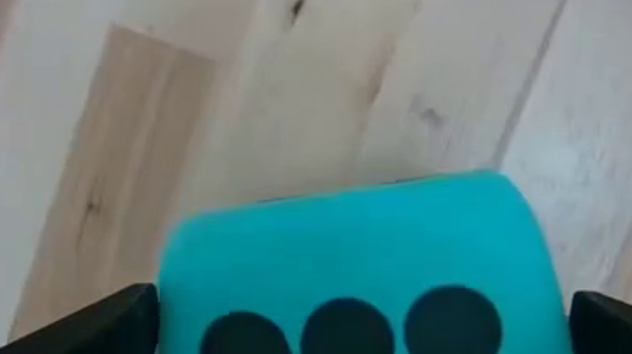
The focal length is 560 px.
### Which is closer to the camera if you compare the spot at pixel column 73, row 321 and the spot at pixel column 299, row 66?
The spot at pixel column 73, row 321, by the look of it.

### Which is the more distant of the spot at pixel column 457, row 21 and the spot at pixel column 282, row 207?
That would be the spot at pixel column 457, row 21.

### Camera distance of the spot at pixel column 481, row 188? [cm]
Estimated at 10.7 centimeters.

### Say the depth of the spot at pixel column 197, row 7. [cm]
The camera is 18.4 centimeters from the spot at pixel column 197, row 7.

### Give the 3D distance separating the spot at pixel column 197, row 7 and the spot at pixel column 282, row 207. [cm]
They're about 10.0 centimeters apart.

